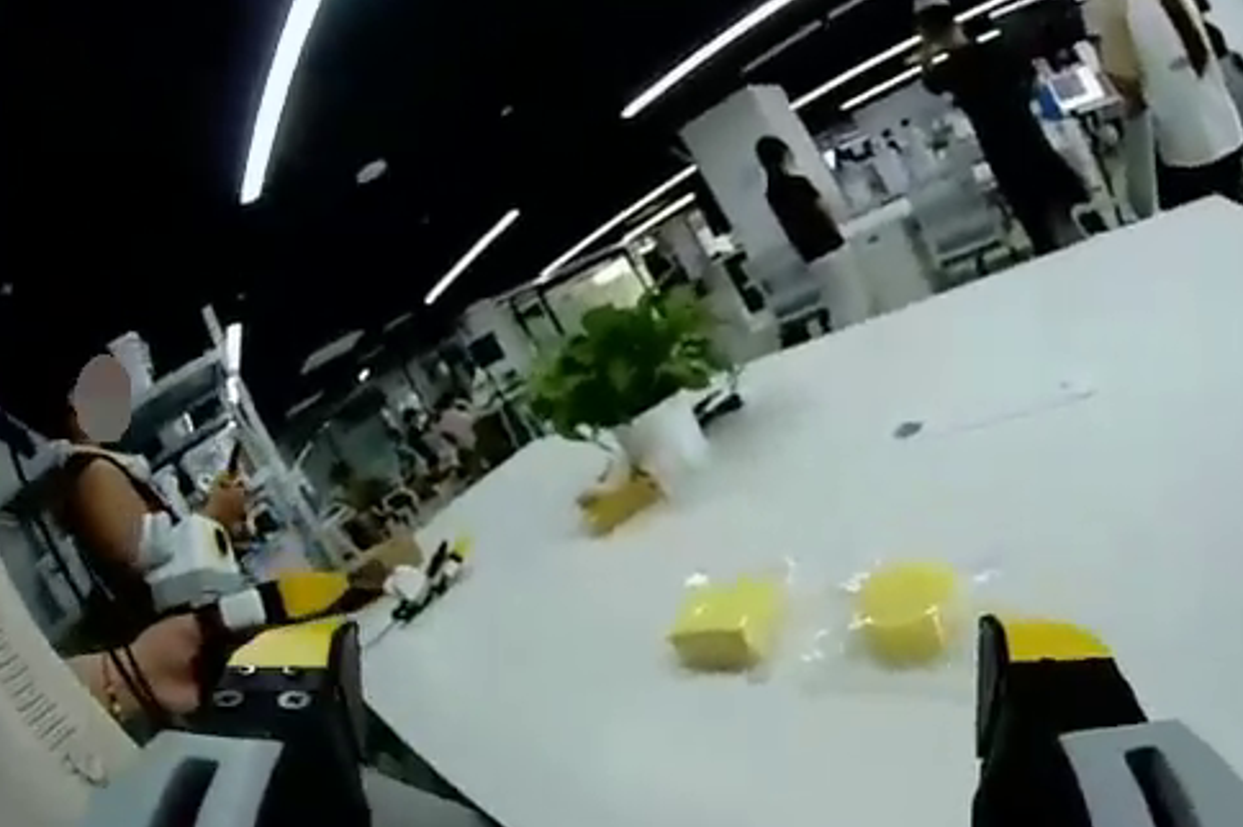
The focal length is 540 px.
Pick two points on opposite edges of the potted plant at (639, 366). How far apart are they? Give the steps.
True size ≈ 27.9 cm
Endpoints: (610, 431), (675, 291)
Size in pixels = sqrt((675 - 610)^2 + (431 - 291)^2) = 154 px
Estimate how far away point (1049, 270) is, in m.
0.845
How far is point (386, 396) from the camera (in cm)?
566.2
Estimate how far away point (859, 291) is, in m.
3.205
